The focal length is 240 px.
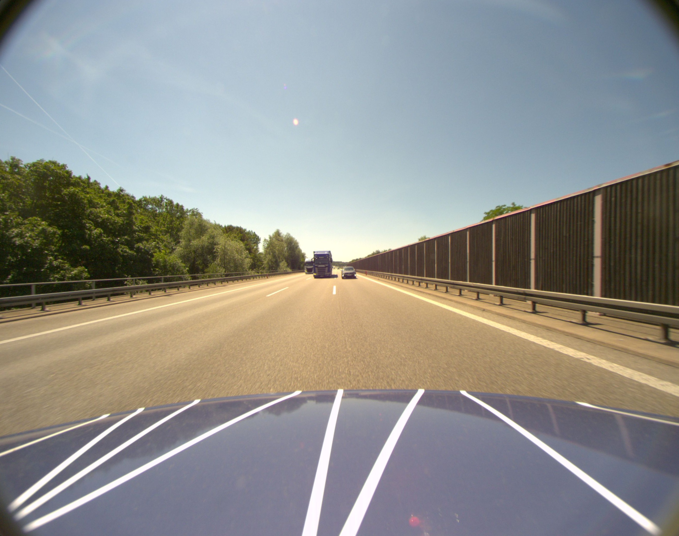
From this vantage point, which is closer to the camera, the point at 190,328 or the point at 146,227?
the point at 190,328

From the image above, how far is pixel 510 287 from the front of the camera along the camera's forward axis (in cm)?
917

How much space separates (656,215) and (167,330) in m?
12.0

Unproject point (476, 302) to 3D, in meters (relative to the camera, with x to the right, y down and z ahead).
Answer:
(5.34, 1.24, 9.38)

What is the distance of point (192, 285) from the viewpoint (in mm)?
18519

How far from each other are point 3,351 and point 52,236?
38.6 feet

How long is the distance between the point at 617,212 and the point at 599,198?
0.61m

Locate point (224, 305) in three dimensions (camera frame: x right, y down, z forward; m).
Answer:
(-5.57, 1.65, 11.44)

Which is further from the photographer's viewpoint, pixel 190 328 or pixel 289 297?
pixel 289 297

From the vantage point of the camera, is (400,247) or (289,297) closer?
(289,297)

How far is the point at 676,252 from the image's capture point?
4.66m

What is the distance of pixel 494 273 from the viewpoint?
10099 mm

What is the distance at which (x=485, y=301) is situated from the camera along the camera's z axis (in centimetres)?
956

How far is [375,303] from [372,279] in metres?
17.8

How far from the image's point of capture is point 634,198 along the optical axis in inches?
208

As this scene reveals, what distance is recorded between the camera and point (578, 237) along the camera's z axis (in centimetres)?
659

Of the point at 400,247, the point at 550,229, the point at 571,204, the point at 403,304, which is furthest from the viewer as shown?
the point at 400,247

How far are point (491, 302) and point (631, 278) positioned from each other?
13.1 ft

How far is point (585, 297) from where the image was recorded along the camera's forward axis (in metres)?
6.45

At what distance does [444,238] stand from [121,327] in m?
15.5

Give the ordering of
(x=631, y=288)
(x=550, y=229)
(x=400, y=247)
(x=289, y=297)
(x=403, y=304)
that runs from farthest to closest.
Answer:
(x=400, y=247)
(x=289, y=297)
(x=403, y=304)
(x=550, y=229)
(x=631, y=288)

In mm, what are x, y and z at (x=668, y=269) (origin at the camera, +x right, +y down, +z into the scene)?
(6552, -19, 4766)

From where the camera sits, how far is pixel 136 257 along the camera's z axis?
1925 centimetres
